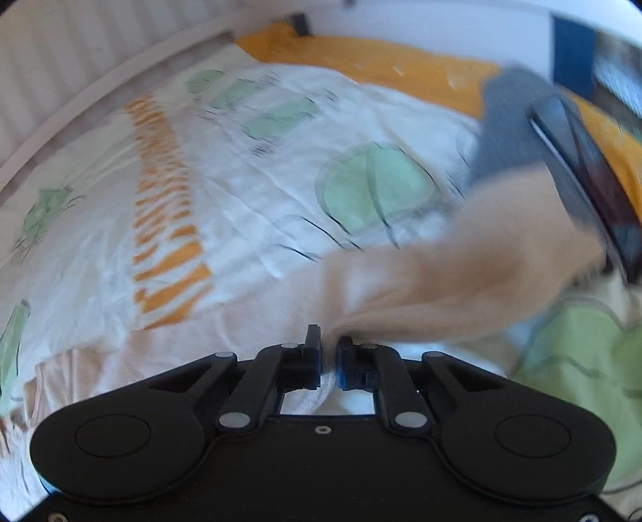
Prompt: What's farther from the viewpoint: pixel (198,325) or pixel (366,78)?
Response: pixel (366,78)

Prompt: Find the distance between pixel (376,121) and the camera. (in cm) Number only.
Response: 32.6

Prompt: Say the depth of pixel (469,121). (in cm) Number only.
Response: 27.7

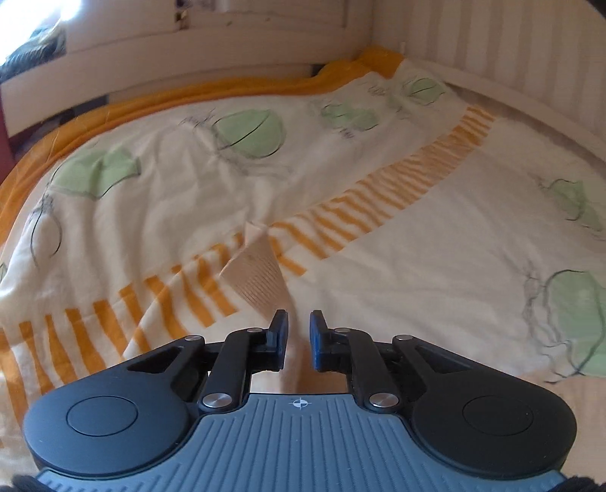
Prompt: What's farther from the viewpoint: pixel (283,108) or pixel (97,161)?
Response: pixel (283,108)

Prompt: Find the distance between pixel (230,86) and the camera. (in cm) Number only.
Response: 52.8

Prompt: Say the depth of pixel (237,78). (in cm) Number only.
Response: 55.2

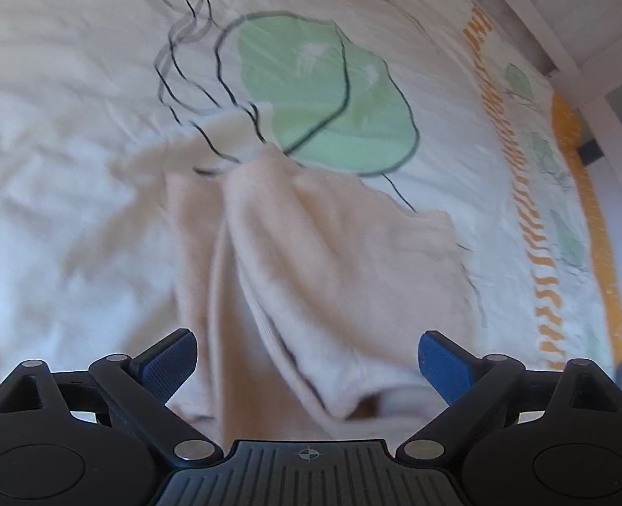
Prompt: What's farther from the viewpoint: pixel (160,131) or pixel (603,34)?
Response: pixel (603,34)

Prompt: Find the distance between pixel (488,393) and the camera. (in cm) Number only.
Response: 7.6

Prompt: Say the depth of pixel (618,165). (in cm) Number only.
Response: 86.6

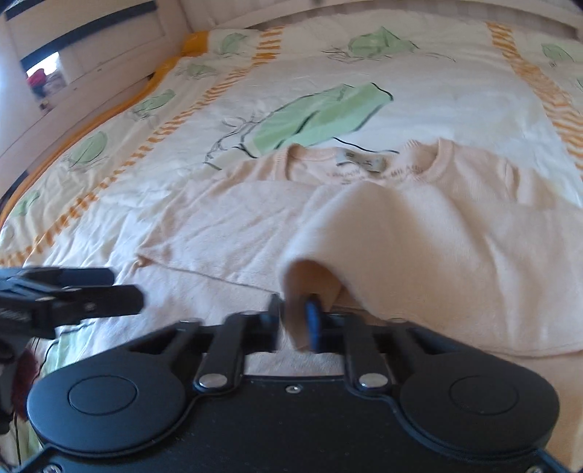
Prompt: What's farther from the viewpoint: pixel (490,188) or pixel (286,125)?
Response: pixel (286,125)

Prompt: Find the distance between pixel (75,243) and the camera. (in cm) Number only.
Response: 33.8

Prompt: Say the depth of pixel (466,233). (in cm) Number only.
Response: 15.4

